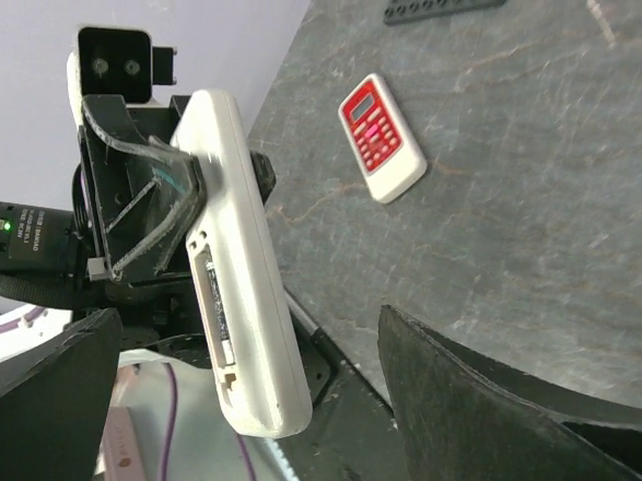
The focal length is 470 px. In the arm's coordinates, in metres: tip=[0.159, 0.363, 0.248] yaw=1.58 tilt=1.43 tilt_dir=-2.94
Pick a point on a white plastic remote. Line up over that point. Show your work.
White plastic remote: at (263, 390)
Spot straight below the gripper: (275, 324)
Offset right in the picture ≈ -0.012 m
Offset up in the picture ≈ -0.019 m
Picture right, in the arm's axes = (cos(yaw), sin(yaw)) = (cos(1.58), sin(1.58)) = (-0.009, 1.000)
Picture up, in the arm's axes = (-sin(yaw), cos(yaw)) = (-1.000, -0.009)
Move = offset right × picture right + offset up × picture up = -0.012 × (-0.009, 1.000) + (-0.019) × (-1.000, -0.009) = (0.019, -0.012) m
Target = tip + move = (0.159, 0.363) + (0.019, -0.012) = (0.178, 0.351) m
Distance to move = √(0.019² + (-0.012)²) = 0.022 m
Already lined up (within 0.02 m)? 0.022 ≥ 0.02, so no
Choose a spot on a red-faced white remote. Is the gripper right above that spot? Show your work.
Red-faced white remote: at (392, 161)
Spot straight below the gripper: (275, 324)
Offset right in the picture ≈ -0.077 m (measured in the arm's xy plane; from this camera angle, the point appears right of the landing spot)
Offset up in the picture ≈ 0.209 m
Picture right, in the arm's axes = (cos(yaw), sin(yaw)) = (cos(1.58), sin(1.58)) = (-0.009, 1.000)
Picture up, in the arm's axes = (-sin(yaw), cos(yaw)) = (-1.000, -0.009)
Move = offset right × picture right + offset up × picture up = -0.077 × (-0.009, 1.000) + 0.209 × (-1.000, -0.009) = (-0.208, -0.079) m
Target = tip + move = (0.159, 0.363) + (-0.208, -0.079) = (-0.049, 0.284) m
Distance to move = √((-0.208)² + (-0.079)²) = 0.222 m
Lined up (within 0.02 m)? 0.222 ≥ 0.02, so no
